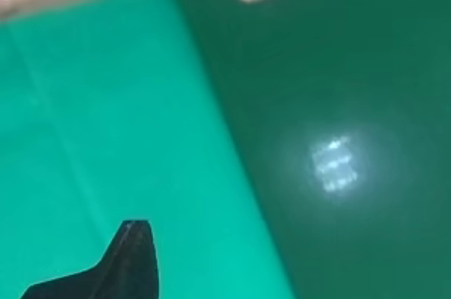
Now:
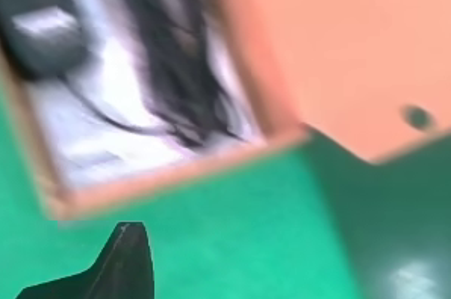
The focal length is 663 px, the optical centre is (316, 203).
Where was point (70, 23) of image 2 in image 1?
out of view
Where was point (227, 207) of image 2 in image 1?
[70, 53]
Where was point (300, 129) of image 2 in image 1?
out of view
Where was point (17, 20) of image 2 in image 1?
out of view
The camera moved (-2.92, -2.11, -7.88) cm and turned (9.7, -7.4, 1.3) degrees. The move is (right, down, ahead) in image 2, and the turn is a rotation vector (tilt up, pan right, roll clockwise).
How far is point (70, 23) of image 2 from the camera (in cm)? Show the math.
Match in image 1: out of view, so can't triangulate
Depth by eye: about 43.7 cm
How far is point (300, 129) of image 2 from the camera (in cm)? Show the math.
Match in image 1: out of view, so can't triangulate
Depth by eye: about 49.7 cm
